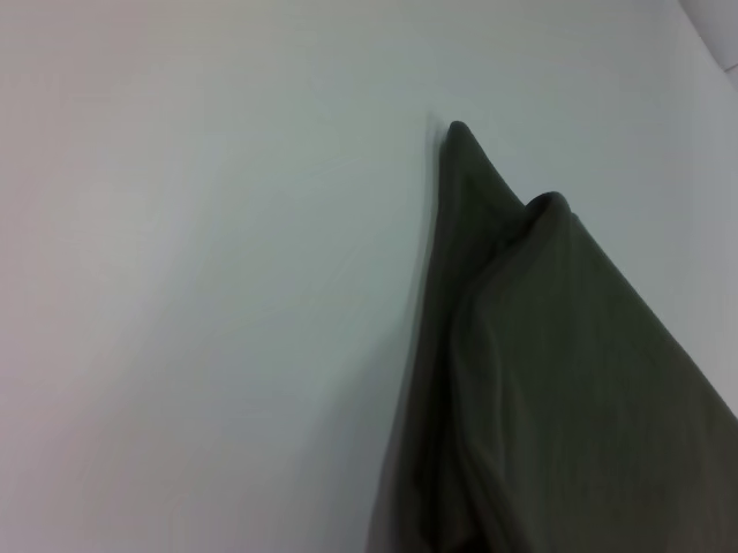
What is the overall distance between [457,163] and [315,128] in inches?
3.03

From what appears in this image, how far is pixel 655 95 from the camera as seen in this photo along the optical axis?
2.000 ft

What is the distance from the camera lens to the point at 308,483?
0.190 metres

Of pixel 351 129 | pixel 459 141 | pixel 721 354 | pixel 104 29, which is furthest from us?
pixel 721 354

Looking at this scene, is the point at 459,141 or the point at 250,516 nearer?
the point at 250,516

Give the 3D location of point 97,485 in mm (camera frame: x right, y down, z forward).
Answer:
(-55, 43, 149)

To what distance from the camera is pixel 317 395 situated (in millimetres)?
203

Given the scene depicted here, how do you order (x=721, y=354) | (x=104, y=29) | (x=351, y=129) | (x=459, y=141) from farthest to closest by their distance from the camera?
(x=721, y=354), (x=459, y=141), (x=351, y=129), (x=104, y=29)

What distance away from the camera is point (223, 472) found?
6.76 inches

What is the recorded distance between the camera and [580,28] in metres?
0.518

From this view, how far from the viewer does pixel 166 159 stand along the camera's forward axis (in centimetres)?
19.4

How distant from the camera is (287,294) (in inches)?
8.22

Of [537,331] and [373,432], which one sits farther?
[537,331]

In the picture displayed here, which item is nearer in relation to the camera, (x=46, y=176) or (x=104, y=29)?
(x=46, y=176)

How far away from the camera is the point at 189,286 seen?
18.4cm

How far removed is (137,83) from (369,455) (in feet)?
0.413

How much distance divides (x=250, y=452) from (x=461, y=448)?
0.240 ft

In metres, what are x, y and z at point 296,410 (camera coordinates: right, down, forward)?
(-0.018, 0.036, 0.196)

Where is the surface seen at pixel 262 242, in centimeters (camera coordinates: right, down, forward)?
(-2.9, -1.1, 20.9)

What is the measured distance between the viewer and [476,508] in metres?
0.214

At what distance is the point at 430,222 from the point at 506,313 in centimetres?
4.8

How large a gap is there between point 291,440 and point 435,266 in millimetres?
105

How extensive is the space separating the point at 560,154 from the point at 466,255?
0.158m
